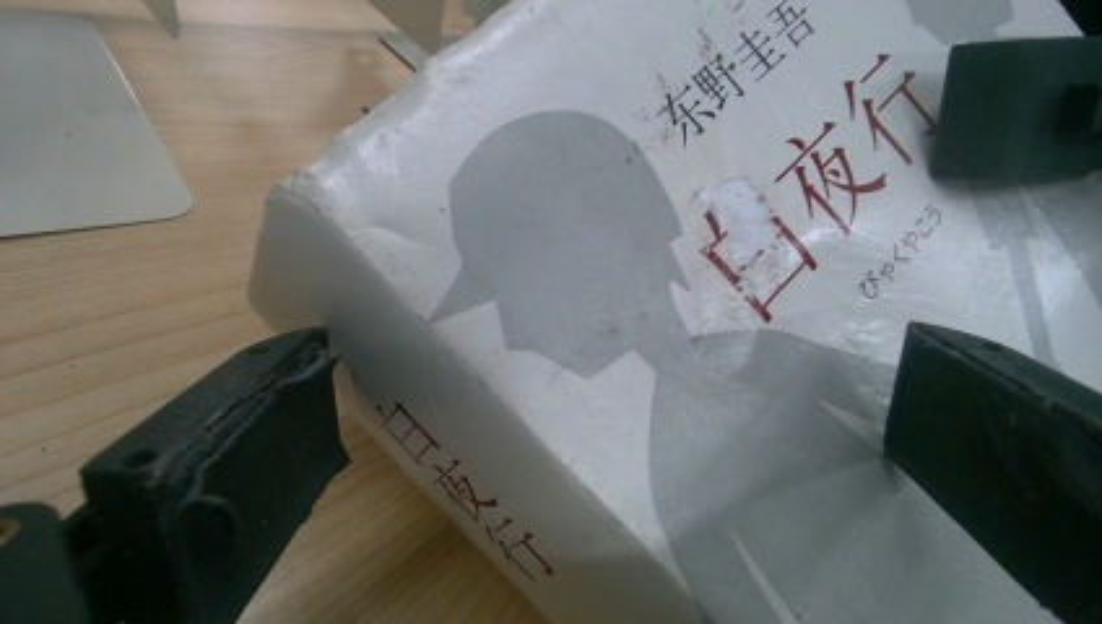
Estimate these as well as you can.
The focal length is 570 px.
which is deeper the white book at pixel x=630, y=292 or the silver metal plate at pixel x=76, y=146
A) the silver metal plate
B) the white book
A
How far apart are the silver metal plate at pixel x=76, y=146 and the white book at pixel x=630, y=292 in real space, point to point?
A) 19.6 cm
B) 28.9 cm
A
